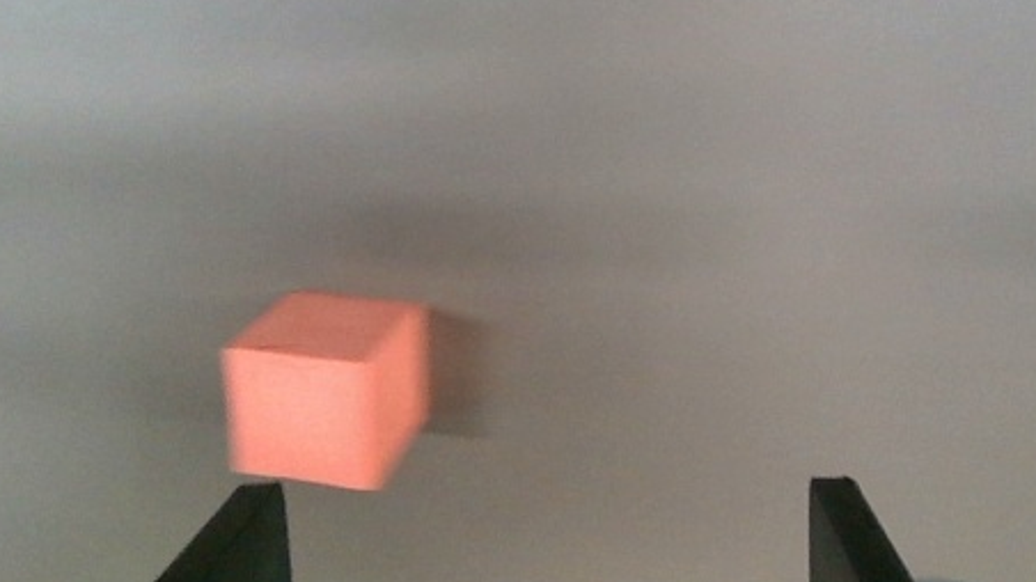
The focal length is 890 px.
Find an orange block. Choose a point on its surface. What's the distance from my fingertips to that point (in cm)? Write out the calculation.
Where the fingertips would meet: at (550, 493), depth ≈ 16.4 cm
Orange block: at (324, 372), depth ≈ 36.3 cm
Ahead = object depth − fingertip depth = 36.3 − 16.4 = 19.9 cm
Right of the fingertips ≈ -10.6 cm
Down from the fingertips ≈ 2.3 cm
Total distance = √(ahead² + right² + down²) = √(19.9² + (-10.6)² + 2.3²) = 22.7 cm
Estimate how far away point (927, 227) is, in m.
0.362
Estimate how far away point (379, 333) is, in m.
0.386
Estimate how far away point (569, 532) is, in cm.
43.6
